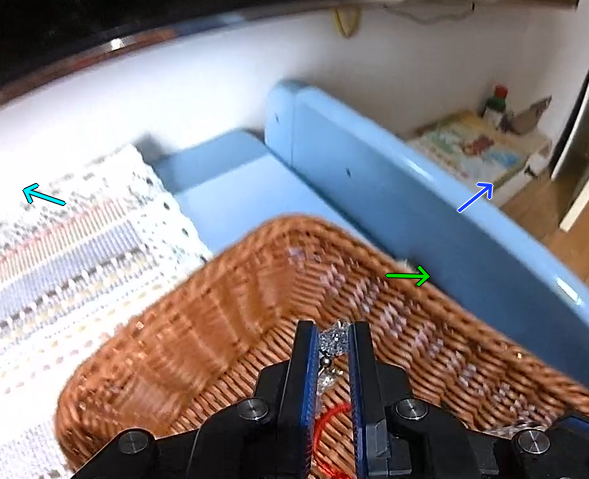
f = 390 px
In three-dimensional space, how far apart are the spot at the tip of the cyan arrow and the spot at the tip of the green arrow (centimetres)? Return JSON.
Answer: {"result_cm": 34.8}
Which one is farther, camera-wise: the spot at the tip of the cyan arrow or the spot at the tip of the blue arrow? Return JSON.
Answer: {"result": "spot at the tip of the blue arrow"}
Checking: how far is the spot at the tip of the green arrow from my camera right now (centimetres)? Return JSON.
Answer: {"result_cm": 28.1}
